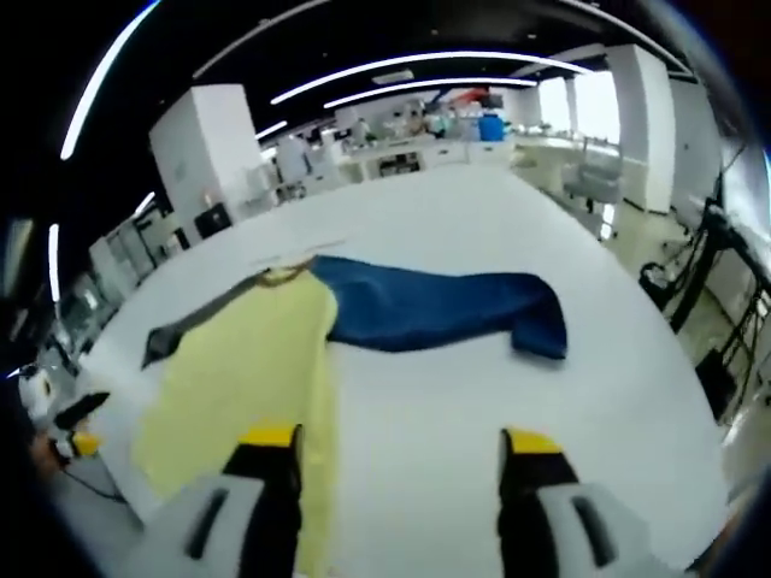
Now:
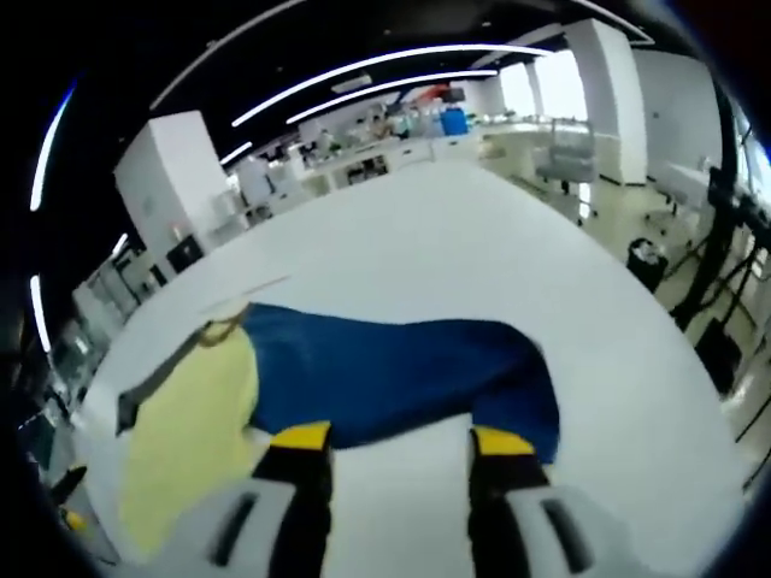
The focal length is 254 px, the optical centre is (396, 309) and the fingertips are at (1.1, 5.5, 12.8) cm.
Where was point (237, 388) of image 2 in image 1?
[313, 314]
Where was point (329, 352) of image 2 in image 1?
[400, 289]
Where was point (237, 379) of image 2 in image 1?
[311, 309]
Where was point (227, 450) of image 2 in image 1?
[301, 366]
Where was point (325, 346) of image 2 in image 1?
[396, 286]
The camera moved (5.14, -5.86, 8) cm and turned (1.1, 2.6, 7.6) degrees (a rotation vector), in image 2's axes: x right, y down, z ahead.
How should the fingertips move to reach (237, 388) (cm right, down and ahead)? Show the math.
In image 1: (313, 314)
Lens distortion: too large to triangulate
Depth ≈ 21.7 cm
Right of the camera ≈ -16.5 cm
Down from the camera ≈ 8.2 cm
Offset = (right, down, depth) - fingertips = (-16.5, 8.2, 21.7) - (1.1, 5.5, 12.8) = (-17.6, 2.7, 8.9) cm
Would the fingertips close on that exact spot? no
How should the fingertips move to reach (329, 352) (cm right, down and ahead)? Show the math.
In image 1: (400, 289)
Lens distortion: small
Corrected for the turn = (400, 289) rotated by (-1.1, -2.6, -7.6) degrees = (386, 294)
Disparity in y = 294 - 352 = -58 px
Pixels from centre = 294 - 309 = -15 px
Depth = (focal length × move down - pixels from centre × move ahead) / disparity = (254 × (-5.86) - (-15) × 8) / (-58) = (-1488.44 - (-120)) / (-58) = -1368.44 / (-58) = 23.6 cm
Right of the camera ≈ -6.4 cm
Down from the camera ≈ 4.1 cm
Offset = (right, down, depth) - fingertips = (-6.4, 4.1, 23.6) - (1.1, 5.5, 12.8) = (-7.5, -1.4, 10.8) cm
Would the fingertips close on that exact spot? no
